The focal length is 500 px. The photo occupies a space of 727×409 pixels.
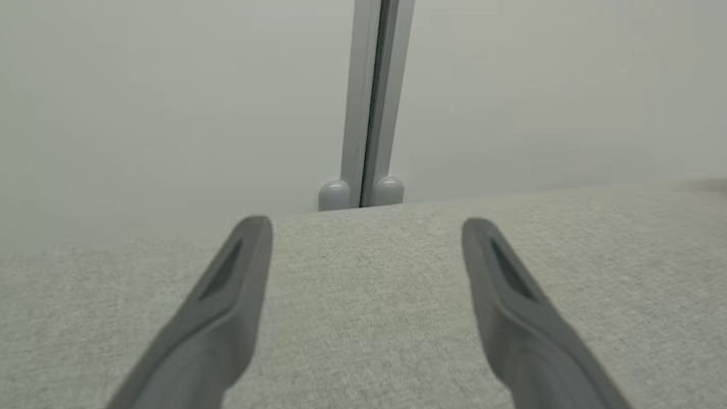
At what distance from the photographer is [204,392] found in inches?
2.86

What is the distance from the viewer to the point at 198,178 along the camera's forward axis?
539 millimetres

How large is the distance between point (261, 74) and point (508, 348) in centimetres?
47.5

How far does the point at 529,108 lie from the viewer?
64.0 centimetres

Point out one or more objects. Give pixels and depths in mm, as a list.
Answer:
- pale post (379, 49): 560 mm

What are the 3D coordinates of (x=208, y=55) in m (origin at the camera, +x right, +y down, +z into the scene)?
(-0.149, -0.144, 0.486)

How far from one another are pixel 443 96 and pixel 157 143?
32.4 cm

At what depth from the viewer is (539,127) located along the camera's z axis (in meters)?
0.661

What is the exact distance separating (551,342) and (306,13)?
1.573 feet

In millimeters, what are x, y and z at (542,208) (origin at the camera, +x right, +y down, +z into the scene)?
(117, 3, 321)

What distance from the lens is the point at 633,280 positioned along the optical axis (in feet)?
0.781

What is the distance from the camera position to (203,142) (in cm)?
52.4

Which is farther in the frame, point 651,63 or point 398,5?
point 651,63

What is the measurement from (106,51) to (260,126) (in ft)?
0.518

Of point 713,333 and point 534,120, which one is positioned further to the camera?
point 534,120

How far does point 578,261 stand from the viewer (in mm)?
253

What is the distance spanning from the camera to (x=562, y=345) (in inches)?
2.86

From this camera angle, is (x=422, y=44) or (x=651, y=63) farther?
(x=651, y=63)
